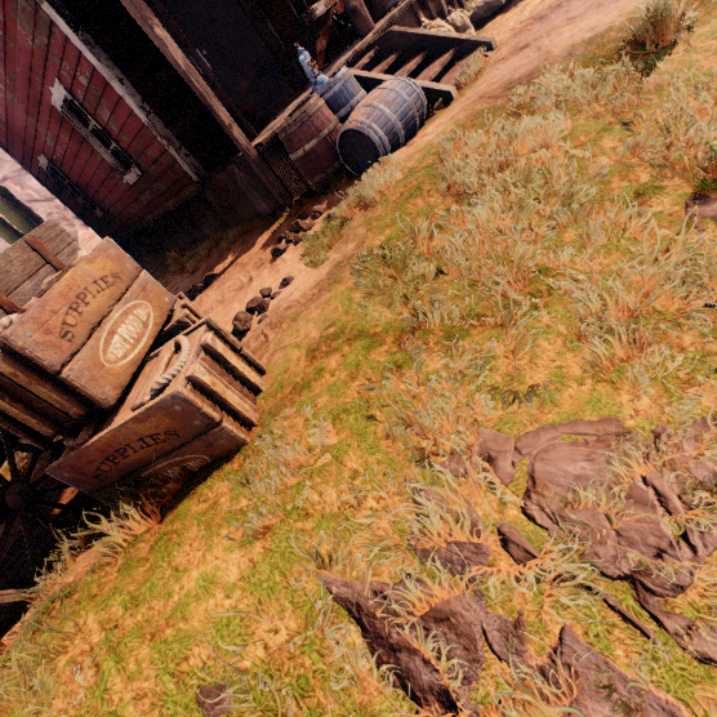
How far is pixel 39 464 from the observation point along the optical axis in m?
4.53

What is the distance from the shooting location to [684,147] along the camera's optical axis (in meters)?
2.39

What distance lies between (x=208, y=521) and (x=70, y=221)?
110 feet

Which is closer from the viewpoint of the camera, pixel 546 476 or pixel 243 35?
pixel 546 476

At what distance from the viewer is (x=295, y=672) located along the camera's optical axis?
1403mm

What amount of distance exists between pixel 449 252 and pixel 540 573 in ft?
5.67

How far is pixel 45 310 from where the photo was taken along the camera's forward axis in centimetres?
206

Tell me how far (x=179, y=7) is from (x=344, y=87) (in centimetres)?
1320

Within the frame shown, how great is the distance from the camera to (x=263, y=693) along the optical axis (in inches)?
53.5

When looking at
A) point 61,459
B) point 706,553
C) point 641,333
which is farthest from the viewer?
point 61,459

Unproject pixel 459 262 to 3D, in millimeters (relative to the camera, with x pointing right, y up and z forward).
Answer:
(579, 555, 2399)

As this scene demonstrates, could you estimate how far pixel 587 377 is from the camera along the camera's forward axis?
6.10 ft

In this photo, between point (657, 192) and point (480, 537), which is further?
point (657, 192)

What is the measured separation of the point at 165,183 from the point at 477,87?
18.2 feet

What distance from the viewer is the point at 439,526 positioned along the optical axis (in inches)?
60.6

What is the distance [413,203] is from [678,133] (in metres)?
1.62

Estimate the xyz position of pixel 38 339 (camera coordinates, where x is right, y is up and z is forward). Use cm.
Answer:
(-156, 9, 196)

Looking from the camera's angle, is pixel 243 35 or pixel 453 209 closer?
pixel 453 209

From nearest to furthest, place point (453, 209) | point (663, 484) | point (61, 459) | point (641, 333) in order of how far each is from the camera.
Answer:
1. point (663, 484)
2. point (641, 333)
3. point (61, 459)
4. point (453, 209)

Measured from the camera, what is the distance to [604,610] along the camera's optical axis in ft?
4.49

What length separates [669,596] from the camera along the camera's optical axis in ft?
4.47

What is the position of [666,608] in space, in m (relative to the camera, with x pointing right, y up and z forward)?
(0.98, -0.79, 1.34)

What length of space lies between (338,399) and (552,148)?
7.54ft
